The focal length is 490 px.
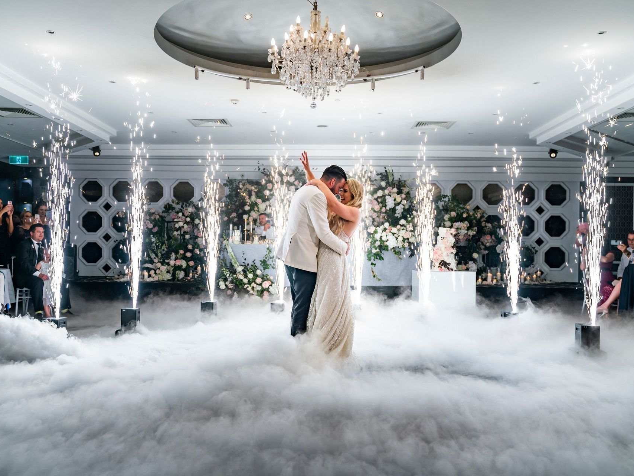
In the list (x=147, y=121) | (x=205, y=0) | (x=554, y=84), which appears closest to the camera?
(x=205, y=0)

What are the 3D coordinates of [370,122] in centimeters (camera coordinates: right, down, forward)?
(77, -168, 709)

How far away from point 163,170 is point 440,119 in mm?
5475

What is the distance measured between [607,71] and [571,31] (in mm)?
1145

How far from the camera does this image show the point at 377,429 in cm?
251

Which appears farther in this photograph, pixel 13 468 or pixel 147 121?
pixel 147 121

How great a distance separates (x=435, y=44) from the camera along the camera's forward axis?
4585 millimetres

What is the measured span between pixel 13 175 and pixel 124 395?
8.60 metres

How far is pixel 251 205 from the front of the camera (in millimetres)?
8677

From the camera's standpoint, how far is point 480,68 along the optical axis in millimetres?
4745

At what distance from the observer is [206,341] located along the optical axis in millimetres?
4198

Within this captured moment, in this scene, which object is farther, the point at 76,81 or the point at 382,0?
the point at 76,81

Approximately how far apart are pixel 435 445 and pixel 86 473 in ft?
5.19

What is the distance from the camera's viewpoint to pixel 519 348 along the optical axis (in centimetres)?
438

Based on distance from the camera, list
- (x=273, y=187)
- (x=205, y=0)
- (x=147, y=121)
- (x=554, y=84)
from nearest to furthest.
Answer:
(x=205, y=0) → (x=554, y=84) → (x=147, y=121) → (x=273, y=187)

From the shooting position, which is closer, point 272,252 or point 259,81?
point 259,81

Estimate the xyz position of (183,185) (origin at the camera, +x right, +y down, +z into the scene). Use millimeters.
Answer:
(-2647, -1048, 9671)

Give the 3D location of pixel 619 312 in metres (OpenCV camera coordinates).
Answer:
(3.35, 0.82, 5.43)

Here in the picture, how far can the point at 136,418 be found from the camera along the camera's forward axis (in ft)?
8.41

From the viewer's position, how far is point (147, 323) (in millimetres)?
5413

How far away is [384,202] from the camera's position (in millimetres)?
8167

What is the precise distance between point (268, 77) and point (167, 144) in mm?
4523

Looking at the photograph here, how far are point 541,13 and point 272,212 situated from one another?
5719 mm
